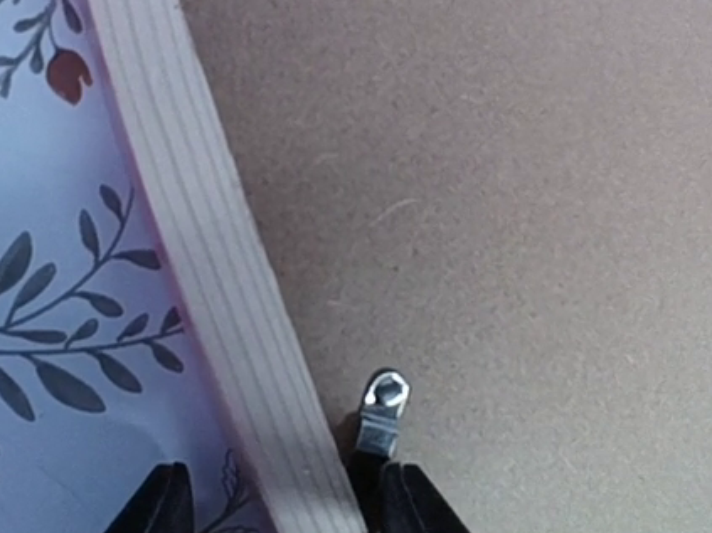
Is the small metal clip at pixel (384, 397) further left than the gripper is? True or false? false
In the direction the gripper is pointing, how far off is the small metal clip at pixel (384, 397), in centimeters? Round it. 2 cm
